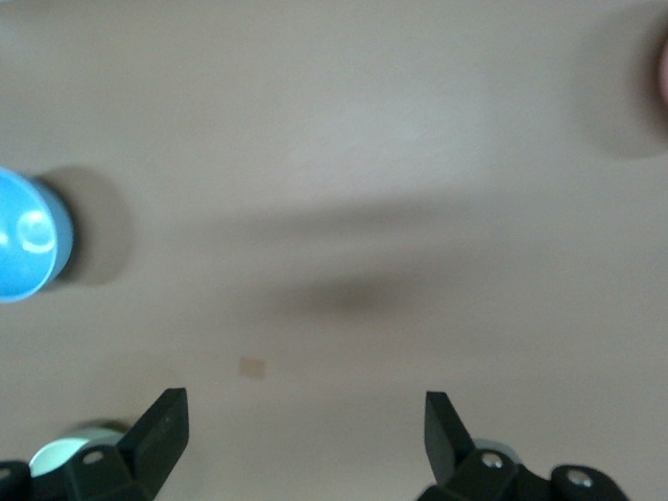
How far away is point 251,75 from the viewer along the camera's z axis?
40.3 centimetres

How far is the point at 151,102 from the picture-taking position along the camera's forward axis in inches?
16.41

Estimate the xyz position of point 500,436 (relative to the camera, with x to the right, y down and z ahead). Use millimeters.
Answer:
(184, 208, 450)

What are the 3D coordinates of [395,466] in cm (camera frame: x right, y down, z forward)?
(6.8, 25.0, 46.9)

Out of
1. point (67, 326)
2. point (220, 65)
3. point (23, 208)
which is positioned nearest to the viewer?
point (220, 65)

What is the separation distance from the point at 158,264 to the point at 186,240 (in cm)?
4.5

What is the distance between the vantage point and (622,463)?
0.443 metres

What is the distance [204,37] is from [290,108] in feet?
0.365

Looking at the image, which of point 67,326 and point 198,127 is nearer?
point 198,127

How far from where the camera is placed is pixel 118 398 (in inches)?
19.15

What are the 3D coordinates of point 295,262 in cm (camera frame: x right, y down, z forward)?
(-4.4, 1.1, 43.5)

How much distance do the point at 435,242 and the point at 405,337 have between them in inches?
4.27

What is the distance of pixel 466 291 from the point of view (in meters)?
0.424

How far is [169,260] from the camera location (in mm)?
447

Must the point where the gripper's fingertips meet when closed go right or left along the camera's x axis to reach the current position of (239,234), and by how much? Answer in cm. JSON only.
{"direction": "left", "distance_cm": 9.4}

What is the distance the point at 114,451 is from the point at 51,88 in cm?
45.6

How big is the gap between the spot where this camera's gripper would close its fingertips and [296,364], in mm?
302

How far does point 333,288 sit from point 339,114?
0.591 ft

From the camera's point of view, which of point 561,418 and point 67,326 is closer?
point 561,418

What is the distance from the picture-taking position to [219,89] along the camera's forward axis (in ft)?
1.340

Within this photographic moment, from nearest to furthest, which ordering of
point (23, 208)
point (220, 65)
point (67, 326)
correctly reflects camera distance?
point (220, 65) < point (23, 208) < point (67, 326)

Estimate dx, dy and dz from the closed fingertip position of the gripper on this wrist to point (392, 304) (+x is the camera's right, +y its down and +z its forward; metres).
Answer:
(0.071, -0.004, 0.270)

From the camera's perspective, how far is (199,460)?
49.3 centimetres

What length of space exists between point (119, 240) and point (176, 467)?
0.288m

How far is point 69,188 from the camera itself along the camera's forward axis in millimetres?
442

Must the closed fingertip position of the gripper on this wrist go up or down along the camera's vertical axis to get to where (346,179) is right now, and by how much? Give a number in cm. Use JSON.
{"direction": "up", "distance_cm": 13.5}

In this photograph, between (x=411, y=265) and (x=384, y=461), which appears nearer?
(x=411, y=265)
